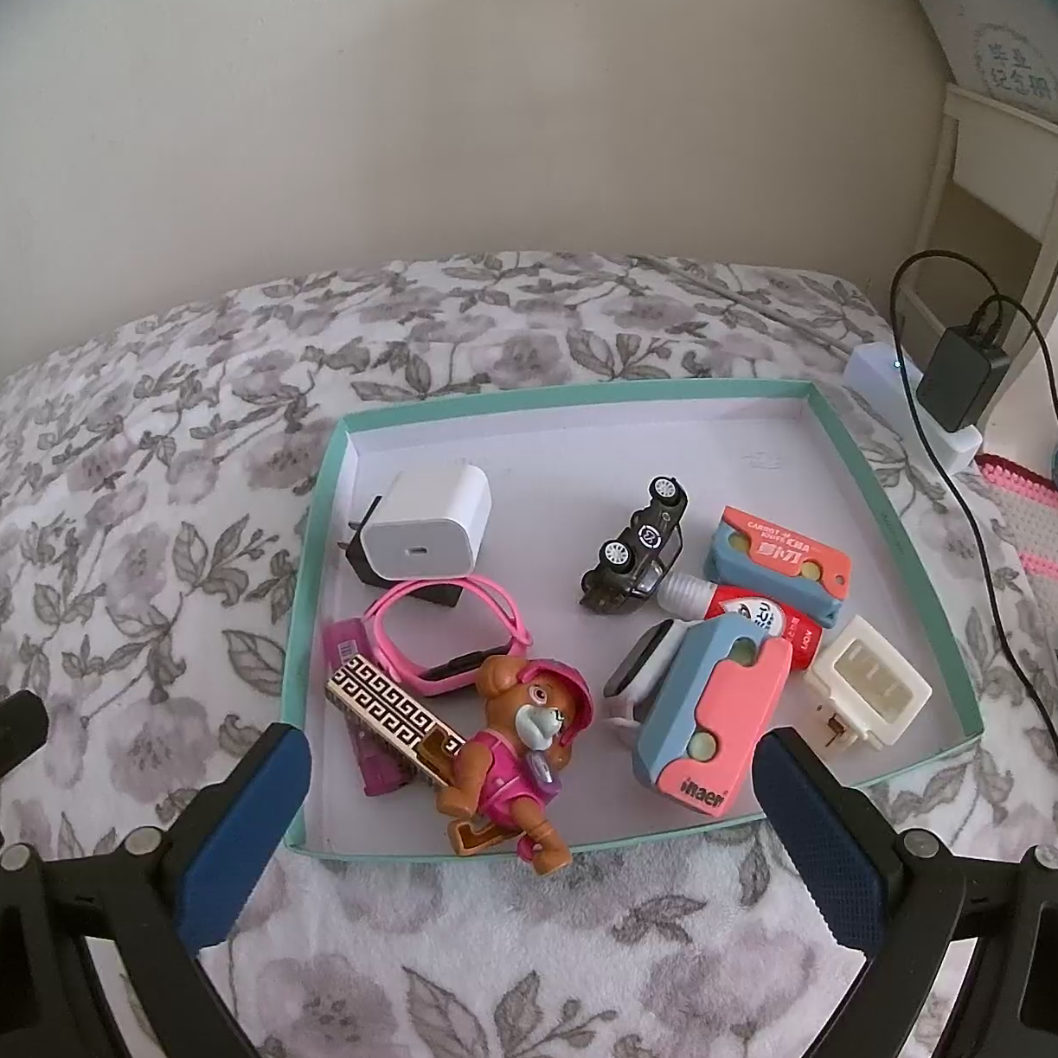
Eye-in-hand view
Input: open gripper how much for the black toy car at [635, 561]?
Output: about 2.6 cm
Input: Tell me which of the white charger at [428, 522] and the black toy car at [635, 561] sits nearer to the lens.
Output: the white charger
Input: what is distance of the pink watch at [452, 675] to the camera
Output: about 20.9 cm
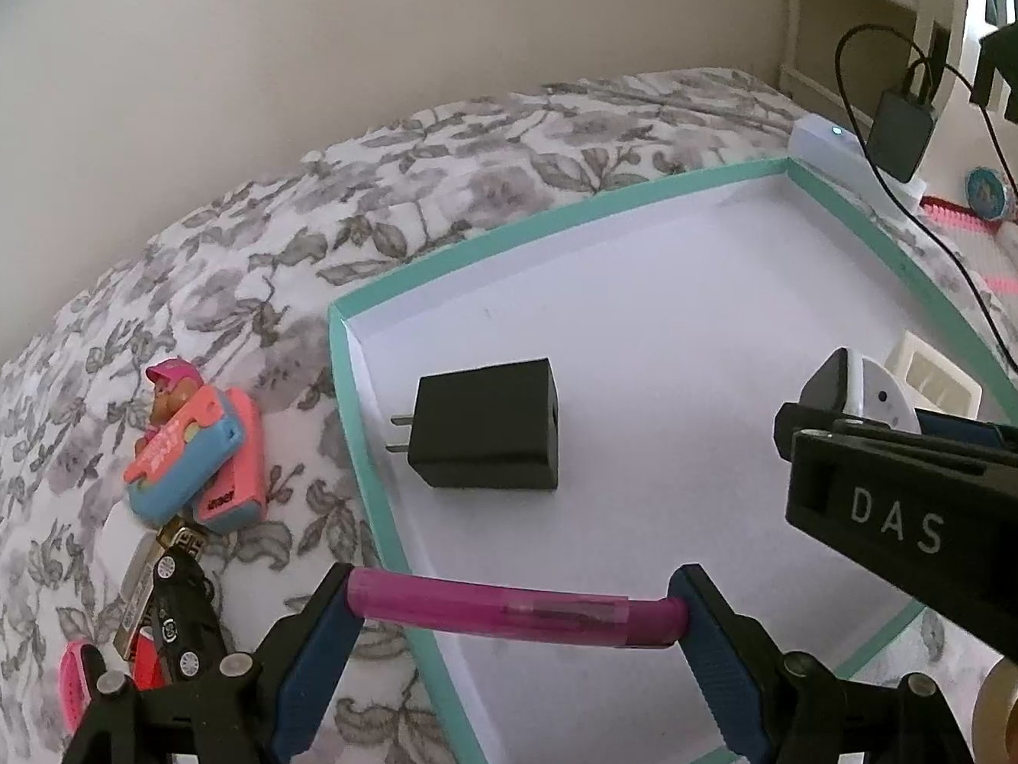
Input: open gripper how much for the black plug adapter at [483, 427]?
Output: about 5.4 cm
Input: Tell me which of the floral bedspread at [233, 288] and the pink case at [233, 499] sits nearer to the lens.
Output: the pink case
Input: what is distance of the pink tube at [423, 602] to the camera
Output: about 10.1 cm
